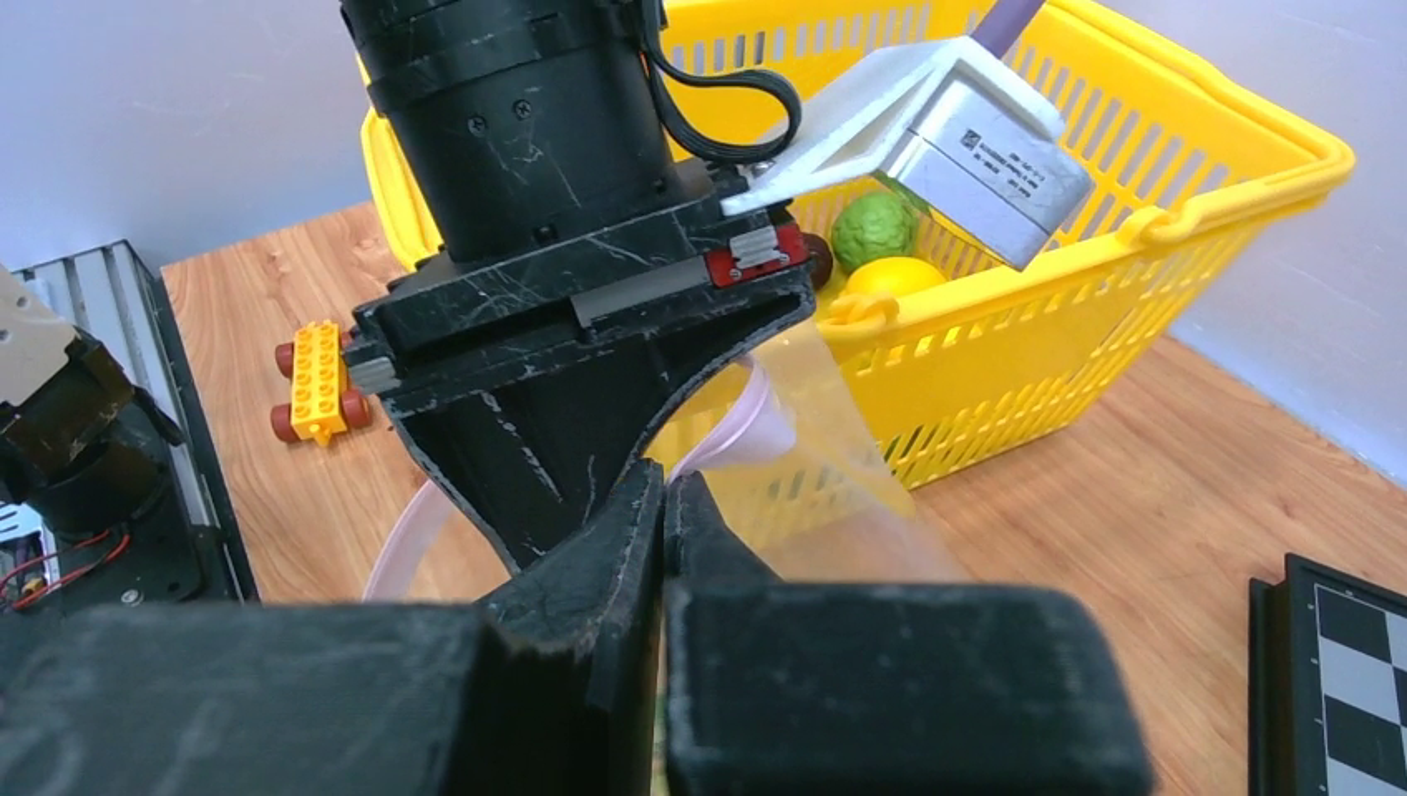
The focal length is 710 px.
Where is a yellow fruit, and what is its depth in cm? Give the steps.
Location: (896, 274)
Opposite edges: (850, 276), (943, 276)
Size in the image = 943 - 850 = 93 px
Physical size ≈ 7.1 cm
Distance from the camera = focal length * physical size / size in the image = 710 * 7.1 / 93 = 54.2 cm
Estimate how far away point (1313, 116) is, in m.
0.486
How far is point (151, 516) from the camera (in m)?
0.463
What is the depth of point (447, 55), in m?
0.129
